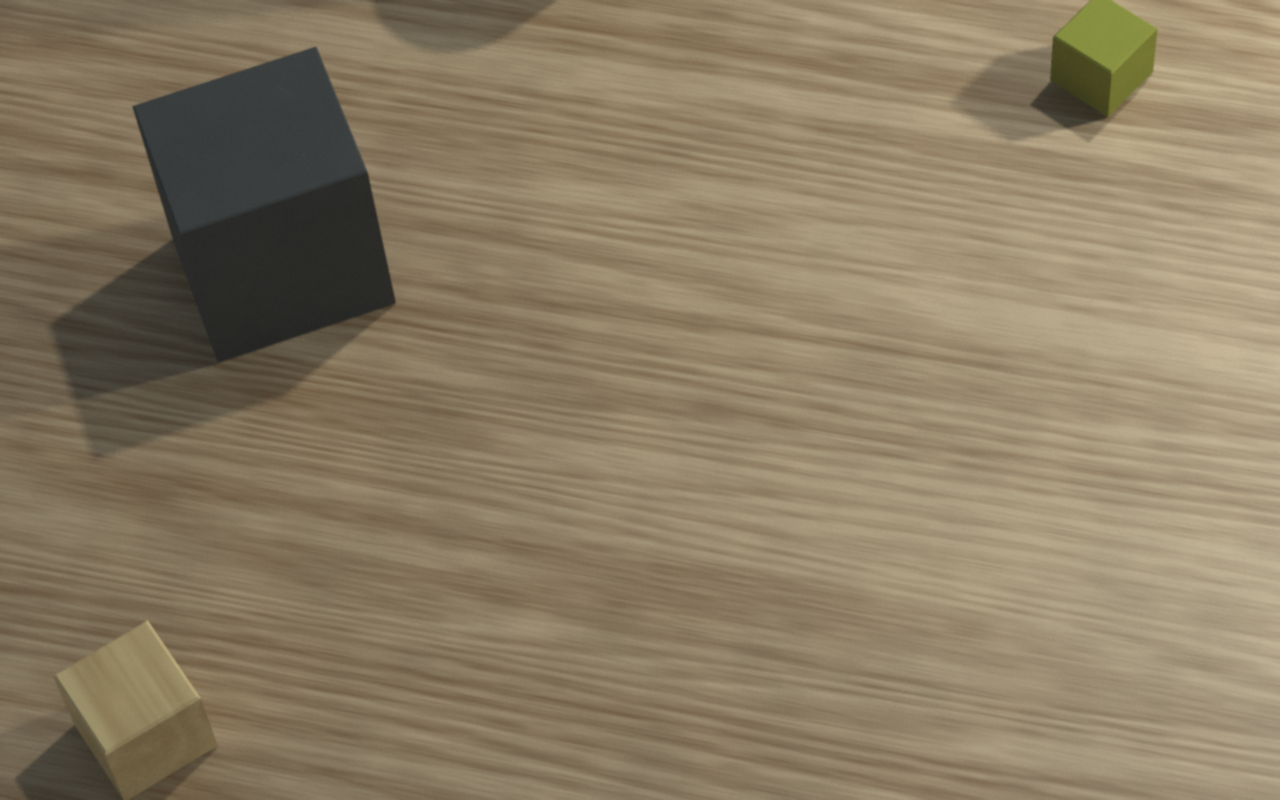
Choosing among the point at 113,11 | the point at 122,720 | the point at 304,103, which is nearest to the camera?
the point at 122,720

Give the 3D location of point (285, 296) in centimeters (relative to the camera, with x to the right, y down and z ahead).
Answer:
(-15.0, -4.4, 146.2)

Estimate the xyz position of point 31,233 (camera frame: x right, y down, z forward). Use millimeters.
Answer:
(-269, -74, 1528)

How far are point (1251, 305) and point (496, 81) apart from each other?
13.87 inches

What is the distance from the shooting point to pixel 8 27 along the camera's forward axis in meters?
1.592

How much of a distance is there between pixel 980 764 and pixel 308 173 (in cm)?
36.3

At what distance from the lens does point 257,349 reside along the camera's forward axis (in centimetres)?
148.6

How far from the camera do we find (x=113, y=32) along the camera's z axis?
1.587 m

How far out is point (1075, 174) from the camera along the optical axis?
151.0 centimetres

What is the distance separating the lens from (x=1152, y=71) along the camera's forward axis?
1.535 meters

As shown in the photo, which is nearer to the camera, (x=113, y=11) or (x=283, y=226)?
(x=283, y=226)

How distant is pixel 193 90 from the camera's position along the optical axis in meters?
1.442

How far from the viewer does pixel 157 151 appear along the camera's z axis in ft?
4.678

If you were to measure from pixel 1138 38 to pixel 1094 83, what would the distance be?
2.7 cm

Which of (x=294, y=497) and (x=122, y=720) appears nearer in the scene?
(x=122, y=720)

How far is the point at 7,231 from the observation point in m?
1.529

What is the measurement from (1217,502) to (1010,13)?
0.269 metres
